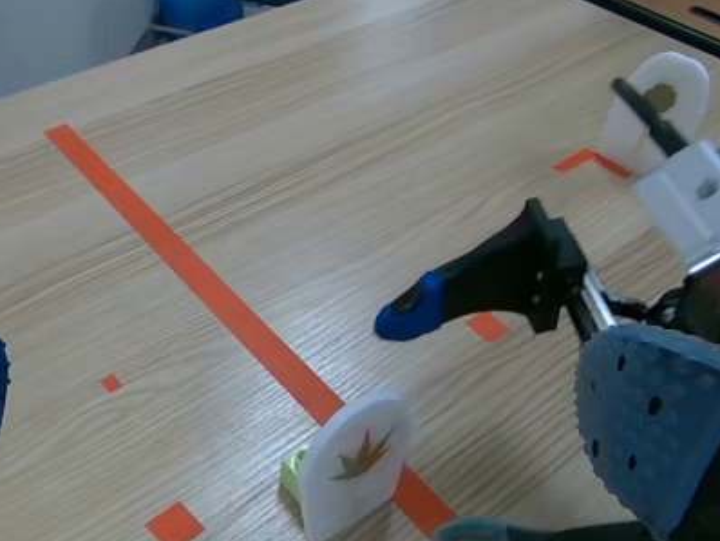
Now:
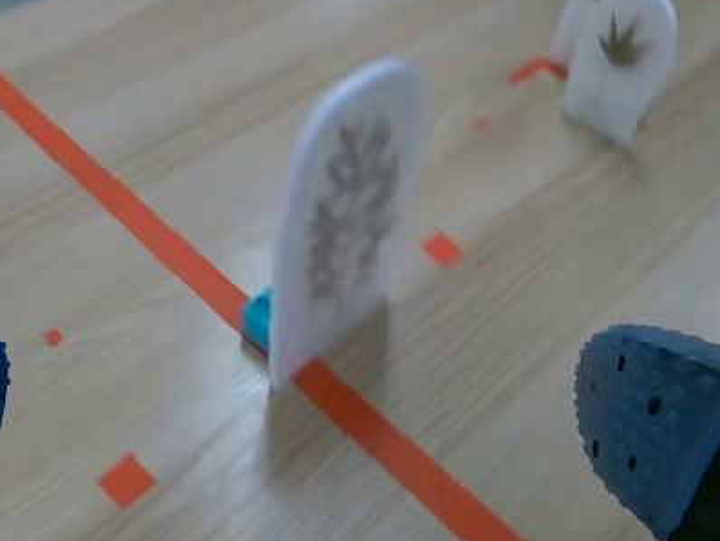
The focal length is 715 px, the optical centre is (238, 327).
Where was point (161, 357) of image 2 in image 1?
[214, 409]
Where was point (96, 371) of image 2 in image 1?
[152, 418]
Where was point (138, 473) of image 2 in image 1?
[187, 519]
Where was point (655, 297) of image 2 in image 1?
hidden
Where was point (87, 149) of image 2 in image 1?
[152, 206]
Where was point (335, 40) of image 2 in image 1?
[390, 120]
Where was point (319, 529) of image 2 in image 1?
out of view
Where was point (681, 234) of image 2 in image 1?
out of view
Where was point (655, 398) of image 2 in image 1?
on the gripper
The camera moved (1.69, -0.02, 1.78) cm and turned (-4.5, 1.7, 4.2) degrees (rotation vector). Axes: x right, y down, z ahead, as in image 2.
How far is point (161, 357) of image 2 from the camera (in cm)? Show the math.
Match in image 1: (214, 409)
Lens distortion: small
With the camera's turn undone = (214, 409) rotated by (4.5, -1.7, -4.2) degrees = (197, 355)
Shift in x = 197 - 161 = 36 px
Pixels from centre = 197 - 238 = -41 px
Depth = (focal length * move right - pixels from centre * move ahead) / shift = (715 * 1.69 - (-41) * 1.78) / 36 = (1208.35 - (-72.98)) / 36 = 1281.33 / 36 = 35.6 cm
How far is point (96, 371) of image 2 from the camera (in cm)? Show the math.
Match in image 1: (152, 418)
Lens distortion: small
With the camera's turn undone = (152, 418) rotated by (4.5, -1.7, -4.2) degrees = (136, 368)
Shift in x = 136 - 96 = 40 px
Pixels from centre = 136 - 238 = -102 px
Depth = (focal length * move right - pixels from centre * move ahead) / shift = (715 * 1.69 - (-102) * 1.78) / 40 = (1208.35 - (-181.56)) / 40 = 1389.91 / 40 = 34.7 cm
